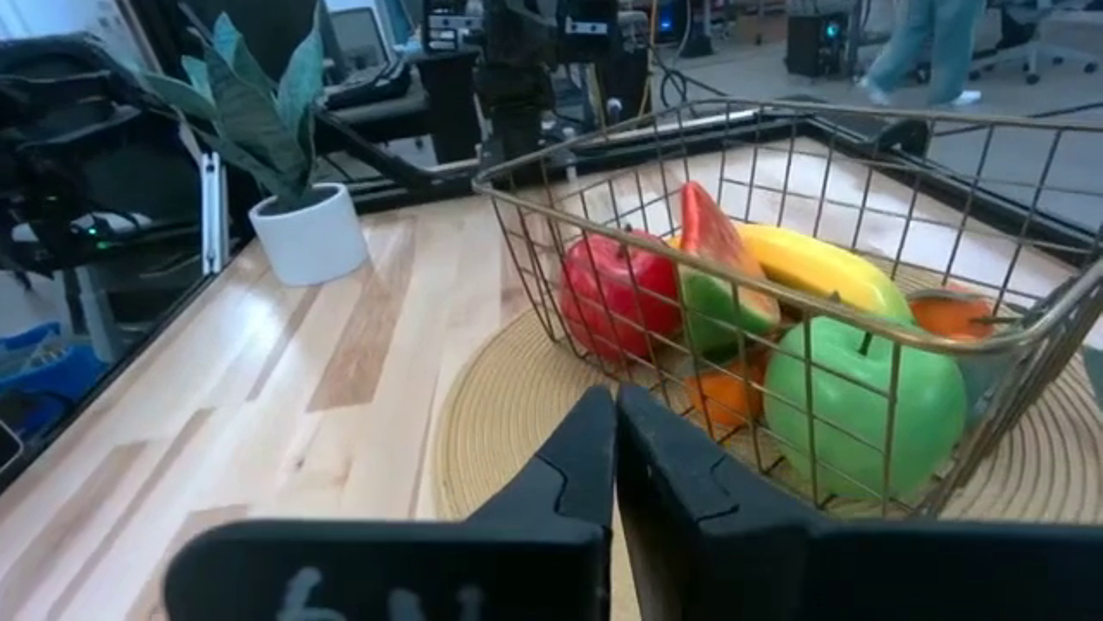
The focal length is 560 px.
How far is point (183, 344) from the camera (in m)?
0.50
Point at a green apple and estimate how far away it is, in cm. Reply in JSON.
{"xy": [848, 406], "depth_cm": 22.4}
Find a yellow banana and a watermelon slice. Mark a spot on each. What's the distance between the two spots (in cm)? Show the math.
Yellow banana: pixel (805, 264), depth ≈ 31.9 cm
Watermelon slice: pixel (710, 240), depth ≈ 29.6 cm
Offset in the image plane ≈ 6.2 cm
Depth offset = 31.9 − 29.6 = 2.3 cm
Distance = √(offset in the image plane² + depth offset²) = √(6.2² + 2.3²) = 6.6 cm
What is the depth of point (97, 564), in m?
0.30
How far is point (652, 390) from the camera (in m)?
0.34
